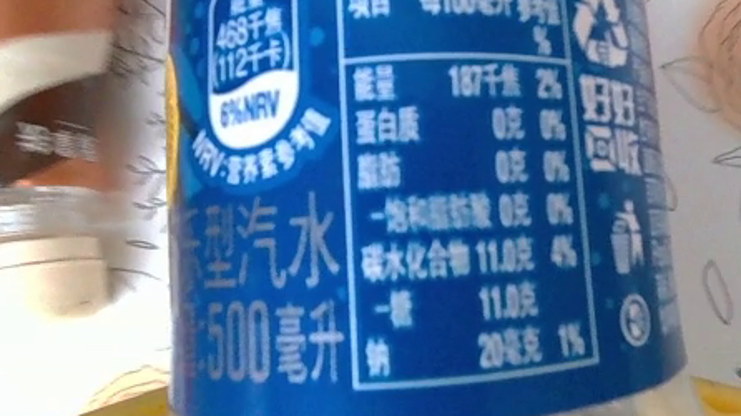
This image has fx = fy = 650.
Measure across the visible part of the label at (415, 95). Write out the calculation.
True span ~ 5.6 cm
Edge pixels: (178, 97), (653, 94)
Span in pixels = sqrt((653 - 178)**2 + (97 - 94)**2) = 475 px
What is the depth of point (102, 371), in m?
0.152
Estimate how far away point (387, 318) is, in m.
0.059
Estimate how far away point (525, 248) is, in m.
0.063
